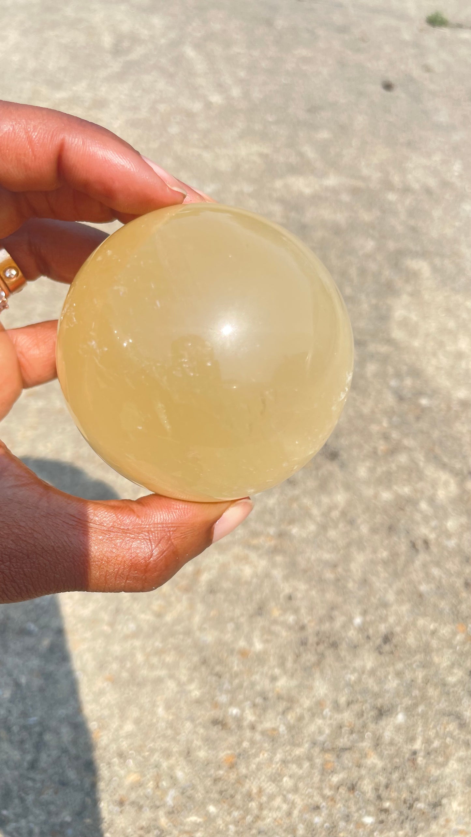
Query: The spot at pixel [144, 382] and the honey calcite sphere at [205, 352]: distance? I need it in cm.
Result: 1.7 centimetres
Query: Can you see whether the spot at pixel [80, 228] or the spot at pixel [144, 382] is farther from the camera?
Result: The spot at pixel [80, 228]
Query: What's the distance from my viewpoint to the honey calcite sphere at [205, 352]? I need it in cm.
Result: 20.2 centimetres
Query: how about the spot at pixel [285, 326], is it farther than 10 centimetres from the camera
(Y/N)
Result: Y
